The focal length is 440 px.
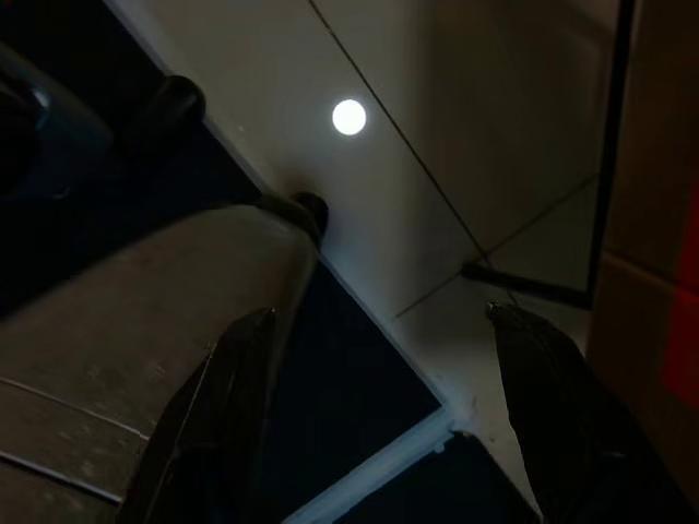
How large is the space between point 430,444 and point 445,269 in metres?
0.329

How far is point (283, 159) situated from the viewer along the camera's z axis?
0.685 m

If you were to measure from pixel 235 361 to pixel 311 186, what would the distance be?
2.063 feet

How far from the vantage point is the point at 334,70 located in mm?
667

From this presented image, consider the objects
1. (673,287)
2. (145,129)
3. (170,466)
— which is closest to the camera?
(170,466)

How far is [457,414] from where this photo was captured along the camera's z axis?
2.642 feet

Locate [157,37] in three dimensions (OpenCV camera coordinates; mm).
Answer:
(-272, -310, 625)

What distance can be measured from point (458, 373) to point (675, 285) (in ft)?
2.131

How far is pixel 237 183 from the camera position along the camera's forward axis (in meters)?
0.683

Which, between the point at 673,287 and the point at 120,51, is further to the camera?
the point at 120,51

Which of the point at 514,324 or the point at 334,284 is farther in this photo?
the point at 334,284

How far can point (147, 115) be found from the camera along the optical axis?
61.1cm

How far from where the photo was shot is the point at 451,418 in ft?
2.647

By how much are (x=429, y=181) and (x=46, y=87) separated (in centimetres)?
52.3

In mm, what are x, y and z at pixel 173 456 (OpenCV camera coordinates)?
(-26, 30, 66)

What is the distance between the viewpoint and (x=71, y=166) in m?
0.399

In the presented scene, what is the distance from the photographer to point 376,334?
29.98 inches

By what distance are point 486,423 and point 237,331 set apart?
830mm

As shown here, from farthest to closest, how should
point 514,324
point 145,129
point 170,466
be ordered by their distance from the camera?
point 145,129, point 514,324, point 170,466

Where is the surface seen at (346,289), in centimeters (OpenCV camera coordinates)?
(-0.5, 5.6, 73.9)

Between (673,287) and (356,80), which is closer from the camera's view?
(673,287)

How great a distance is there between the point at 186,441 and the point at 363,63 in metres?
0.685

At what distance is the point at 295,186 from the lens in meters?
0.696
